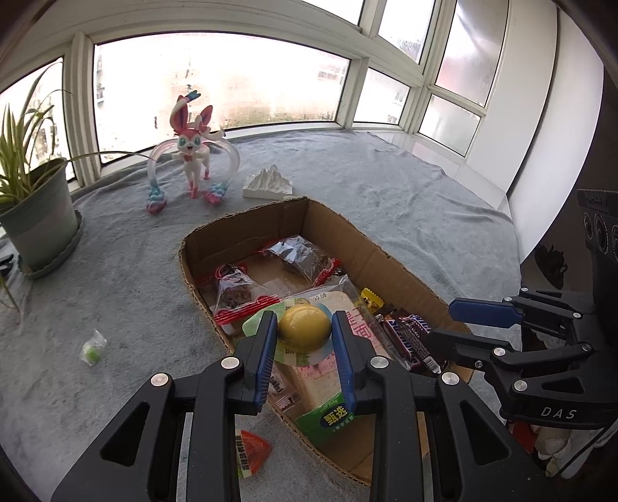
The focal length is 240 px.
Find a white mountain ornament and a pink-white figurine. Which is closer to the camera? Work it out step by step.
White mountain ornament: pixel (269, 185), depth: about 37.5 cm
Pink-white figurine: pixel (193, 151), depth: about 29.8 cm
Comparison: 29.8 < 37.5
Closer to the camera: pink-white figurine
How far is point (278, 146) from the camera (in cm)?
57.5
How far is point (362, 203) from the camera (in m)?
0.429
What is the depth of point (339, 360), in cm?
9.0
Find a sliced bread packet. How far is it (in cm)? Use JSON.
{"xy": [317, 382], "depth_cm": 15.6}
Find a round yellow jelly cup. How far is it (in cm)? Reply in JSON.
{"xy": [305, 328], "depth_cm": 11.4}
